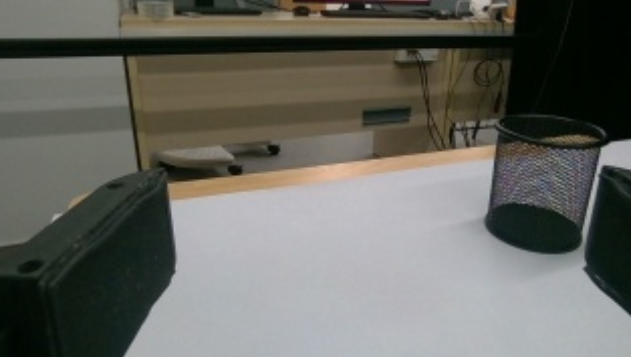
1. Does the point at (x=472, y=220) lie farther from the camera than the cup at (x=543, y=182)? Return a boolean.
True
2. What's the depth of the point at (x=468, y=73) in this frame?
Around 170 cm.
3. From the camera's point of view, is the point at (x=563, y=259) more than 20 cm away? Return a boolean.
True
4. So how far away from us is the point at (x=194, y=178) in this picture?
Depth: 200 cm.
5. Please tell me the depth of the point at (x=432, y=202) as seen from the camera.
The camera is 45 cm from the point at (x=432, y=202).
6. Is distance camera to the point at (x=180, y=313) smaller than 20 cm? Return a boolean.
False
